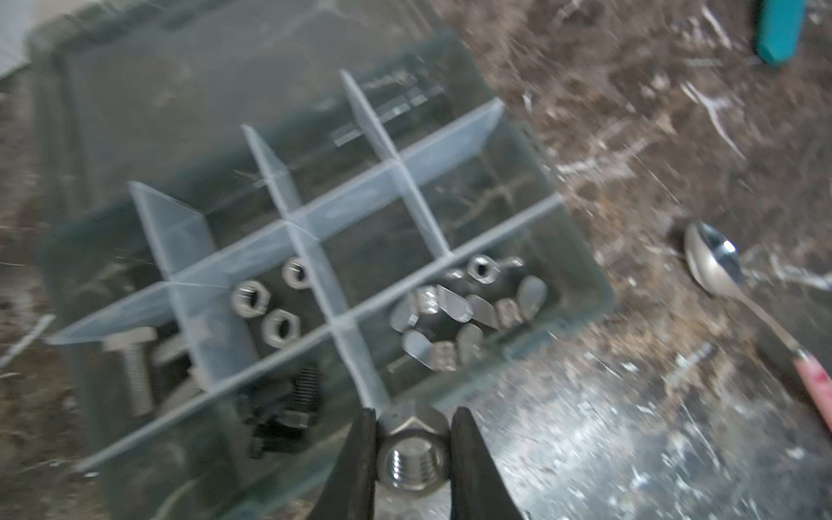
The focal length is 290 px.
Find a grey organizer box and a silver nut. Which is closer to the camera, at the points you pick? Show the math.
Grey organizer box: pixel (200, 269), depth: about 16.7 cm
Silver nut: pixel (249, 295), depth: about 21.1 cm
Compare the depths: 16.7 < 21.1
Answer: grey organizer box
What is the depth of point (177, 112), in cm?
24.6
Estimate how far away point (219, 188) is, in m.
0.22
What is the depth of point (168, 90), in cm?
24.9
